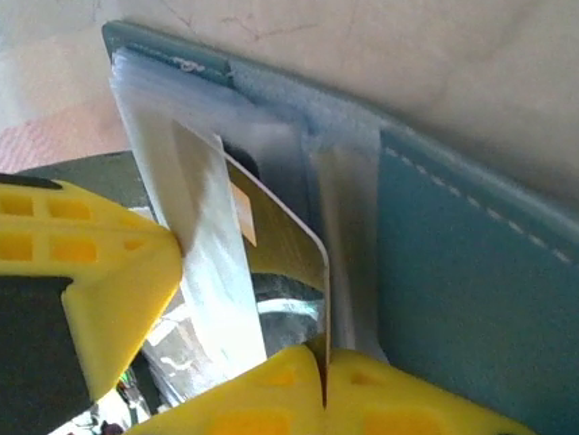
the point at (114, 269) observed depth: 12.3 centimeters.
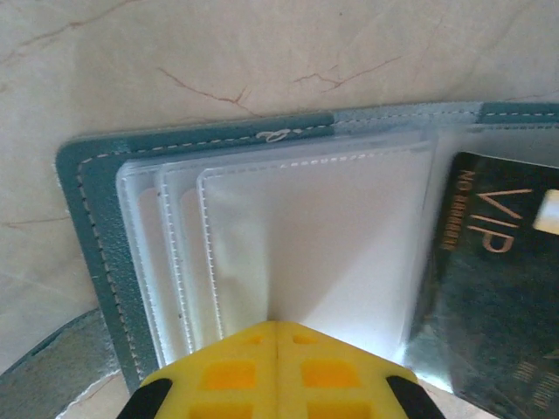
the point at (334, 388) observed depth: 6.0 centimeters.
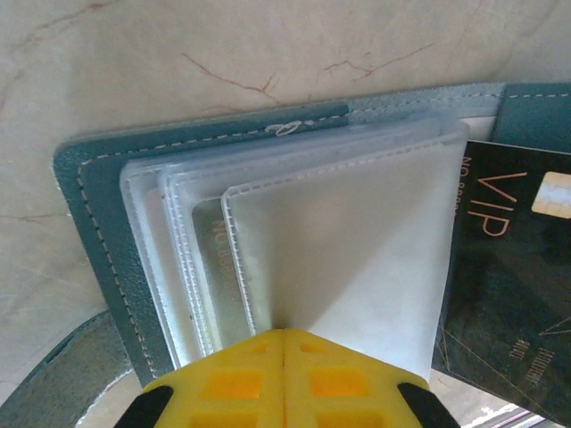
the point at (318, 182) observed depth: 7.5 centimeters.
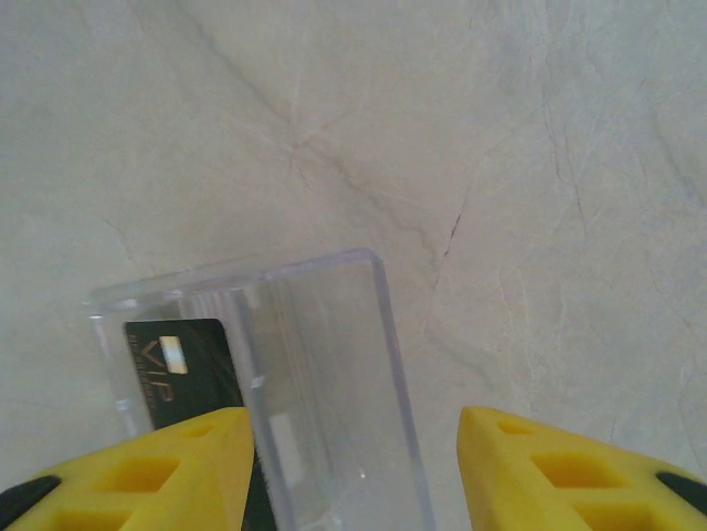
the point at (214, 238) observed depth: 15.0 centimeters.
